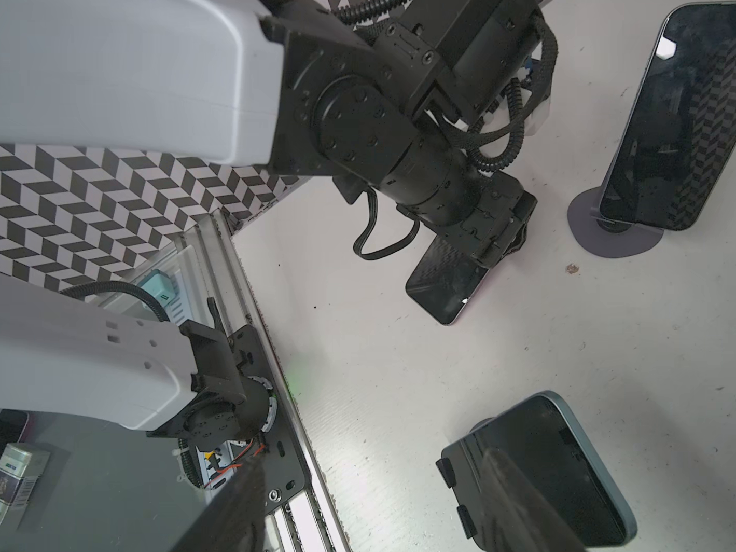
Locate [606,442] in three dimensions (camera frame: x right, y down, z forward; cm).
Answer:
(20.2, 13.3, 29.6)

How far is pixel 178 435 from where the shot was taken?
280 millimetres

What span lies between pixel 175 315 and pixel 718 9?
618 mm

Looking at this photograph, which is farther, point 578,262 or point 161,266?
point 161,266

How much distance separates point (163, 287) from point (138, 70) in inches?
17.88

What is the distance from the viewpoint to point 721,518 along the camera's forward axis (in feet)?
0.842

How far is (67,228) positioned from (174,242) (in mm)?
135

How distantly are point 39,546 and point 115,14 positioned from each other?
1.926ft

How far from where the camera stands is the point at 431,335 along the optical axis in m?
0.378

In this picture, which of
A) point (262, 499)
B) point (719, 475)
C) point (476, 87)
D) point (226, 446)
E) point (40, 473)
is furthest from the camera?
point (40, 473)

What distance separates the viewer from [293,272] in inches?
18.49

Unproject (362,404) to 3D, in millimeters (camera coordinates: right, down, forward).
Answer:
(-5, 131, 369)

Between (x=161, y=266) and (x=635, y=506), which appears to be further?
(x=161, y=266)

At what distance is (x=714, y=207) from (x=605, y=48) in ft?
0.827

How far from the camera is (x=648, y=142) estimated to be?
0.935ft

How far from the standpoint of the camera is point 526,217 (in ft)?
0.996

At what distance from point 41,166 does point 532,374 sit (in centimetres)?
59.8

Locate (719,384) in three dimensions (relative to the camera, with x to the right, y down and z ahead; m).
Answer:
(0.293, 0.084, 0.291)

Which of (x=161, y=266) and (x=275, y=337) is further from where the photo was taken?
(x=161, y=266)

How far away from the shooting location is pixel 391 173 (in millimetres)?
214

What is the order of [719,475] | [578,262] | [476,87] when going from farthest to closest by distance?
[578,262] → [719,475] → [476,87]

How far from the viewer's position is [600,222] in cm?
37.1

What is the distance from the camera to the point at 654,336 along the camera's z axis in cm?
31.9
